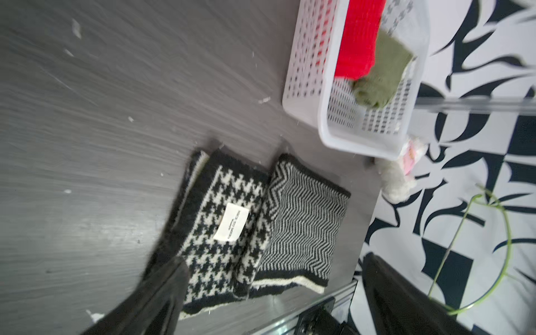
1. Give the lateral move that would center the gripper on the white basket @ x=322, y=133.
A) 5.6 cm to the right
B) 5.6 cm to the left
A
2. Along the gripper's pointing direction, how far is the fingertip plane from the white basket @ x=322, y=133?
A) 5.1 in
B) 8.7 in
A
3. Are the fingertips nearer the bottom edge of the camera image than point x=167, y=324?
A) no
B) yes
A
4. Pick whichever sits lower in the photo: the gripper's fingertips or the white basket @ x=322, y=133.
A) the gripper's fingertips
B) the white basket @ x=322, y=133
A
